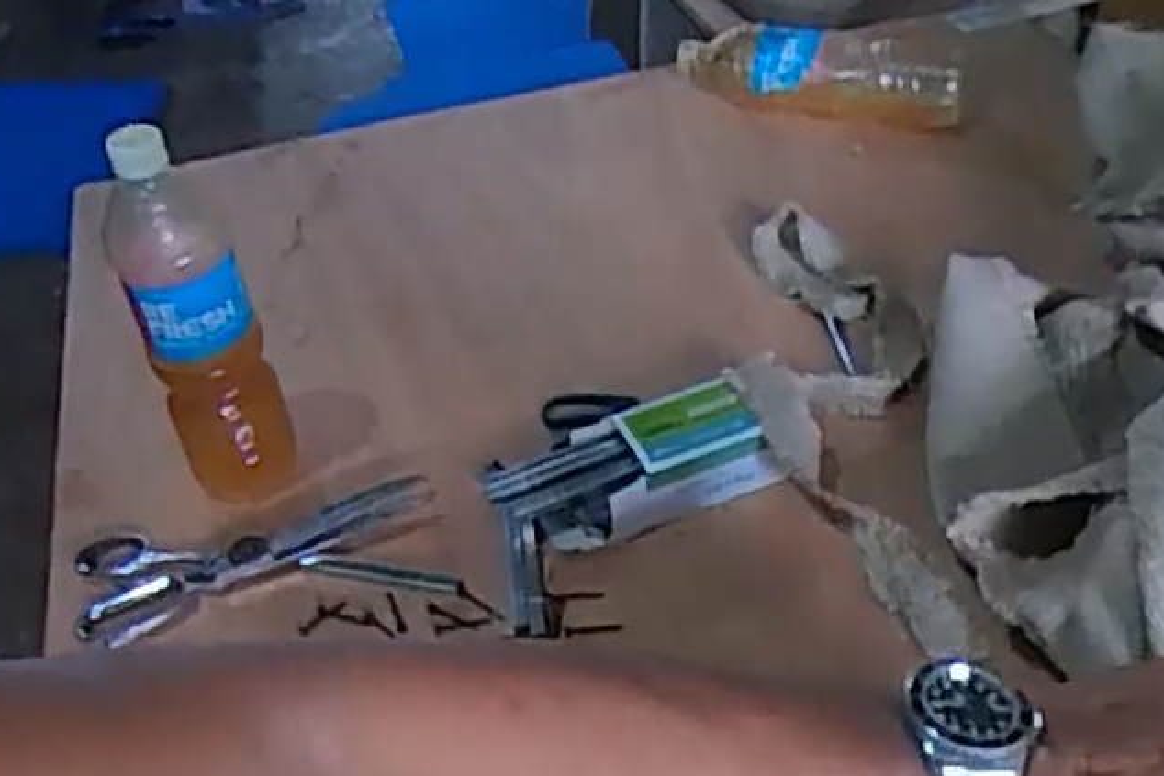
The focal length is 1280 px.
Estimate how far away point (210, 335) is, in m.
0.824
